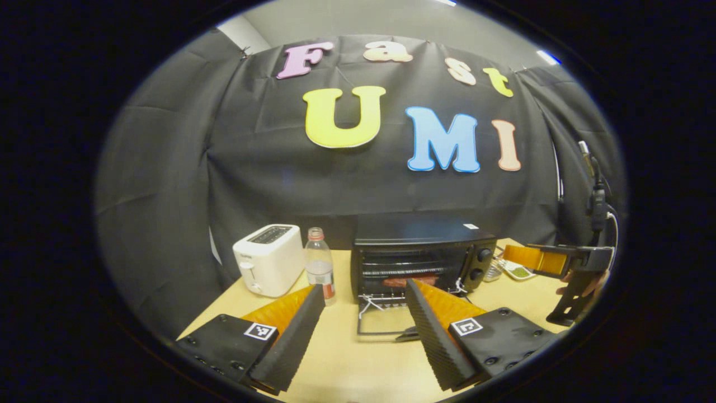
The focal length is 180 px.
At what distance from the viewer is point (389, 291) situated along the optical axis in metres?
0.397

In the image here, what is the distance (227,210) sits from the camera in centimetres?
69.1

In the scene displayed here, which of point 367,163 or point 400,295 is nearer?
point 400,295

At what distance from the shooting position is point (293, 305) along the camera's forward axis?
101 mm

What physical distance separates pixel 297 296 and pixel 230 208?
81.7cm

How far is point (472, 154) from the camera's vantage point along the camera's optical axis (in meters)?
0.674

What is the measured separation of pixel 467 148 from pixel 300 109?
30.52 inches

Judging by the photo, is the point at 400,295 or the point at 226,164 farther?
the point at 226,164

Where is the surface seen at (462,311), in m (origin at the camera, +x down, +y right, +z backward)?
(0.074, 0.064, -0.077)

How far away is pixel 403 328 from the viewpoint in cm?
30.4

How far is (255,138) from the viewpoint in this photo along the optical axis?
658 millimetres

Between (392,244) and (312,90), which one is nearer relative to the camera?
(392,244)

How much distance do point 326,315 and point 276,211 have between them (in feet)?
1.764

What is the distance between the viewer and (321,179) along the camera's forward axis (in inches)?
27.53

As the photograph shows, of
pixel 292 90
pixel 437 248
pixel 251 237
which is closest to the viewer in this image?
pixel 437 248

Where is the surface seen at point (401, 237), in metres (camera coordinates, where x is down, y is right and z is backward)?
(0.084, 0.097, -0.390)

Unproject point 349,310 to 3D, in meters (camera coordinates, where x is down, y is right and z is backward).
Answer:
(0.307, -0.023, -0.382)

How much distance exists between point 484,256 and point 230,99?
4.270 feet

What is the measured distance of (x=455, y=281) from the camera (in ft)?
1.287

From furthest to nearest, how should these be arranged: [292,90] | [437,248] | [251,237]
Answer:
[292,90] → [251,237] → [437,248]

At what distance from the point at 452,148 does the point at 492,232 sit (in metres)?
0.533

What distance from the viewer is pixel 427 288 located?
4.75 inches

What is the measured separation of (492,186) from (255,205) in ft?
3.710
